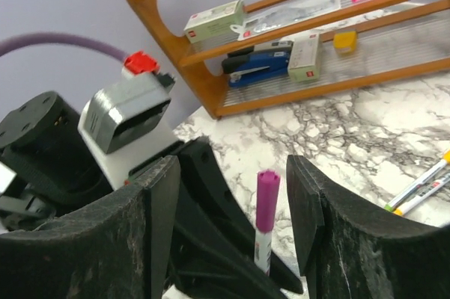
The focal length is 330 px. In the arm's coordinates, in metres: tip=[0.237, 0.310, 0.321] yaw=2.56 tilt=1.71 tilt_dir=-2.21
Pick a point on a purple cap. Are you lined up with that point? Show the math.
Purple cap: pixel (269, 179)
Going straight down, the gripper lands at: (267, 209)
Gap right in the image ≈ 0.006 m
Gap up in the image ≈ 0.009 m
Image right, in the arm's axes = (cos(yaw), sin(yaw)) = (cos(2.56), sin(2.56)) = (-0.836, 0.549)
Image up, in the arm's axes = (-sin(yaw), cos(yaw)) = (-0.549, -0.836)
Move = gap right × image right + gap up × image up = 0.006 × (-0.836, 0.549) + 0.009 × (-0.549, -0.836) = (-0.010, -0.004) m
New position = tip + move = (0.237, 0.310) + (-0.010, -0.004) = (0.227, 0.306) m
Distance to move = √((-0.010)² + (-0.004)²) = 0.011 m
Lined up (within 0.02 m)? 0.011 < 0.02, so yes
